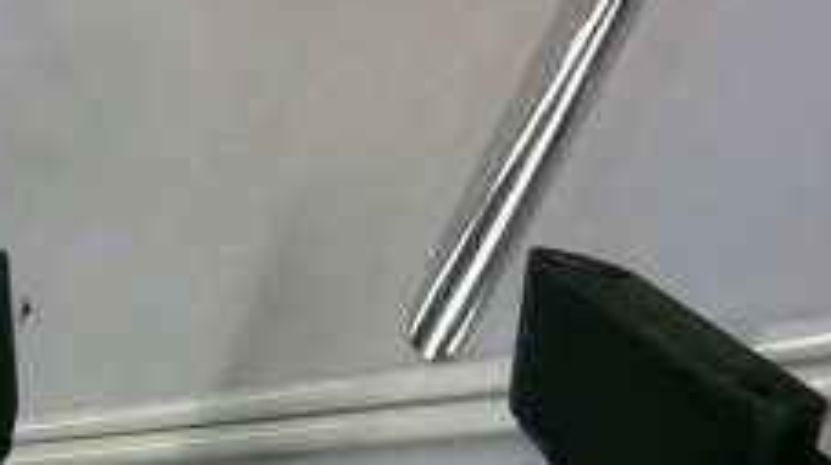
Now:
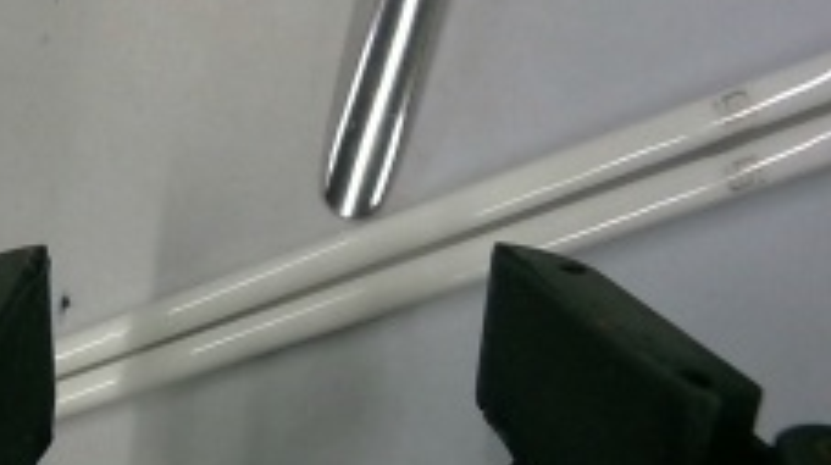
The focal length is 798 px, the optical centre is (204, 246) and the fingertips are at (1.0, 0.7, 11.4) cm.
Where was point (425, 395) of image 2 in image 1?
out of view
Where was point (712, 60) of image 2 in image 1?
[736, 302]
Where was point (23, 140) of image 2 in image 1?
[180, 235]
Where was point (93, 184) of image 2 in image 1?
[227, 282]
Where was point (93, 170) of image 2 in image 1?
[229, 271]
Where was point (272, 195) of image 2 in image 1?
[368, 326]
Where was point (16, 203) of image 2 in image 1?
[162, 281]
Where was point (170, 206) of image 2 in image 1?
[284, 316]
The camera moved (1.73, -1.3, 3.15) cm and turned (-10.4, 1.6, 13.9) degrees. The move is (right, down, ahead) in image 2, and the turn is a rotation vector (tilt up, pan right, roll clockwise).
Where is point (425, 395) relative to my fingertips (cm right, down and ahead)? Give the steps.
In image 1: out of view, so can't triangulate
Depth ≈ 12.8 cm
Right of the camera = (x − centre x) × depth / focal length = (425 − 204) × 12.8 / 798 = 3.5 cm
Down from the camera = (y − centre y) × depth / focal length = (395 − 246) × 12.8 / 798 = 2.4 cm
From the fingertips = (right, down, depth) − fingertips = (3.5, 2.4, 12.8) − (1.0, 0.7, 11.4) = (2.5, 1.7, 1.4) cm
If I closed now, would that point be between the fingertips? no
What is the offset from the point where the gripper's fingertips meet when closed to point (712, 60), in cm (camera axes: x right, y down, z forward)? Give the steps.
In image 1: (736, 302)
Lens distortion: small
Without the rotation = (736, 302) rotated by (10.4, -1.6, -13.9) degrees = (694, 31)
Shift in y = 31 − 60 = -29 px
Pixels from centre = 31 − 246 = -215 px
Depth = (focal length × move down − pixels from centre × move ahead) / shift = (798 × (-1.3) − (-215) × 3.15) / (-29) = (-1037.4 − (-677.25)) / (-29) = -360.15 / (-29) = 12.4 cm
Right of the camera = (x − centre x) × depth / focal length = (712 − 204) × 12.4 / 798 = 7.9 cm
Down from the camera = (y − centre y) × depth / focal length = (60 − 246) × 12.4 / 798 = -2.9 cm
From the fingertips = (right, down, depth) − fingertips = (7.9, -2.9, 12.4) − (1.0, 0.7, 11.4) = (6.9, -3.6, 1.0) cm
If I closed now, would that point be between the fingertips? no
